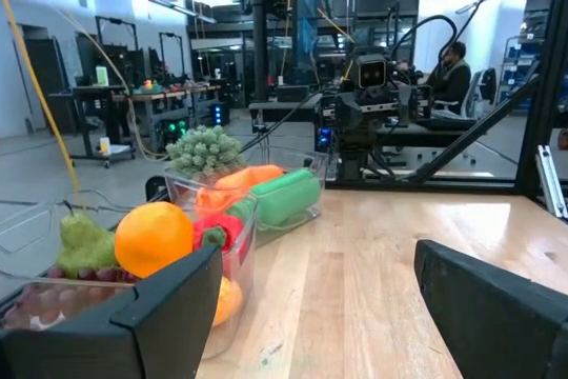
the orange at pixel <153, 235> left-right offset = Left by 13.0 centimetres.
TCP to the orange at pixel <153, 235> along tool axis = 17.7 centimetres.
